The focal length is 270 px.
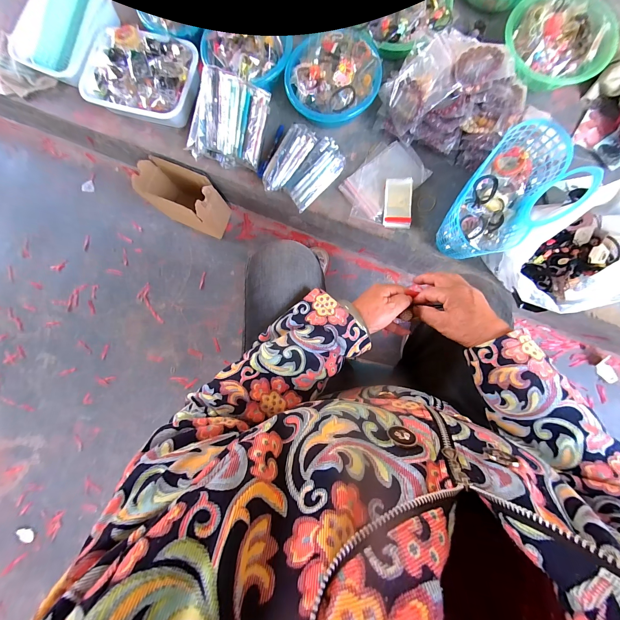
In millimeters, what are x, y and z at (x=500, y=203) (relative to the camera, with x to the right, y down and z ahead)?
(389, -218, 545)

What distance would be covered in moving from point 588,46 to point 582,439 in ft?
2.977

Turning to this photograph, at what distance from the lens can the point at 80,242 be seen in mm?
920

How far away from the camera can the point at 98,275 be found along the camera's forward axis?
901 mm

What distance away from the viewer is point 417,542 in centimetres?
12.7

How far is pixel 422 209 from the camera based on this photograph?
669mm

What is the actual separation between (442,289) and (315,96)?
56.7 cm

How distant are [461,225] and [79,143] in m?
1.219

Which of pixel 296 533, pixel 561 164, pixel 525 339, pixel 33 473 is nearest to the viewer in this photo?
pixel 296 533

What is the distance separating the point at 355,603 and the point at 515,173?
2.383 feet

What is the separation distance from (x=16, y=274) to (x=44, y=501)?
2.475ft

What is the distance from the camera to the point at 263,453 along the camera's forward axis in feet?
0.652

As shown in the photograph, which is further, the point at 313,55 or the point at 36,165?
the point at 36,165

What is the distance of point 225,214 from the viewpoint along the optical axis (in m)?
0.841

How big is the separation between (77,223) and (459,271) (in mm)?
1223

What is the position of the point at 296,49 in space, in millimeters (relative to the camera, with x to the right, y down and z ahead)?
(-33, -630, 645)

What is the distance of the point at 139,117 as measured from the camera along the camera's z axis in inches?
27.37

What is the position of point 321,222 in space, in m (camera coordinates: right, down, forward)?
(0.031, -0.239, 0.733)

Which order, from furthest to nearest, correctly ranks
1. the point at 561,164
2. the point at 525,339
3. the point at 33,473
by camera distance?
the point at 33,473 > the point at 561,164 > the point at 525,339

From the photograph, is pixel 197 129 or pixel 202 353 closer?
pixel 197 129

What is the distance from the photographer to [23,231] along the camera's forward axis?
0.917 m

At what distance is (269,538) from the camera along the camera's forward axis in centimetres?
16.4

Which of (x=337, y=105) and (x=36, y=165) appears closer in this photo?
(x=337, y=105)
